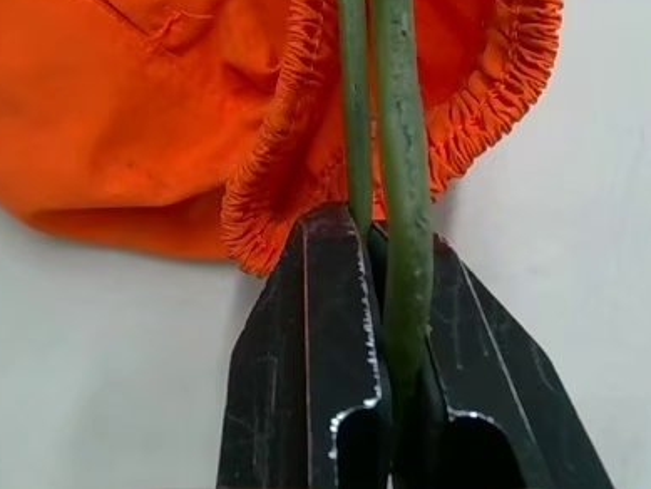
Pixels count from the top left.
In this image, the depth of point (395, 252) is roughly 67 mm.
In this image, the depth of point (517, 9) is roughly 89 mm.
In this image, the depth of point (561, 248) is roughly 146 mm.
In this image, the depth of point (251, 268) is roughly 116 mm.
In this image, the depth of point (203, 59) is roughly 132 mm.
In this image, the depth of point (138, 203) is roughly 125 mm.
